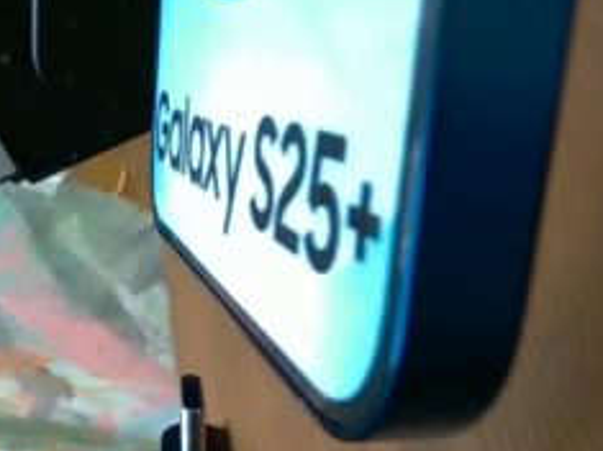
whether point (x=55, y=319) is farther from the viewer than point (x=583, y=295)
yes

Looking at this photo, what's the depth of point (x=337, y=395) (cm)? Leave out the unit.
5

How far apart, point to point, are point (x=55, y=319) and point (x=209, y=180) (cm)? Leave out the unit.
98

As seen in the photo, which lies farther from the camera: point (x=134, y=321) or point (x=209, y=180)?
point (x=134, y=321)

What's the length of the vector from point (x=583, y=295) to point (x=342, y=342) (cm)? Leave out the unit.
34

